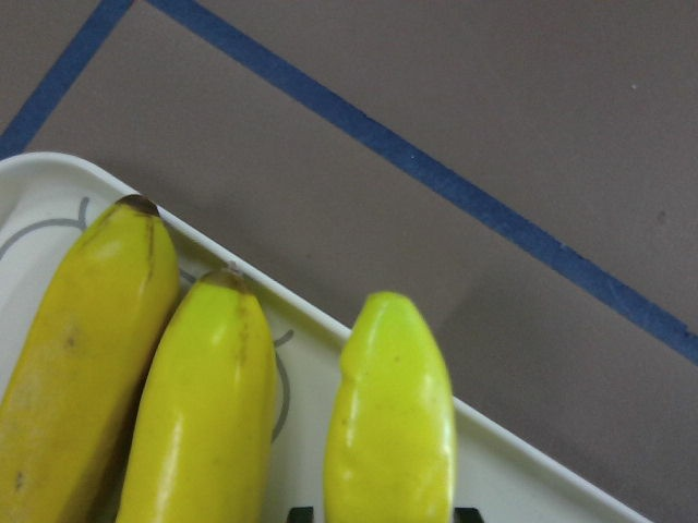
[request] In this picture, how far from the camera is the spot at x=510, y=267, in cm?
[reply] Approx. 17.6 cm.
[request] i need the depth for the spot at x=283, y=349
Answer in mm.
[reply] Approx. 171 mm.
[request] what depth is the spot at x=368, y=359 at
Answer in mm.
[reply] Approx. 128 mm.
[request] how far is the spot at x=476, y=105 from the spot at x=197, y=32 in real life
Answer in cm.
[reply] Approx. 10.2 cm.
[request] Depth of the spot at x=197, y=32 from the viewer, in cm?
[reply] Approx. 18.1 cm.
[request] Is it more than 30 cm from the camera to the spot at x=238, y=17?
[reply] No.
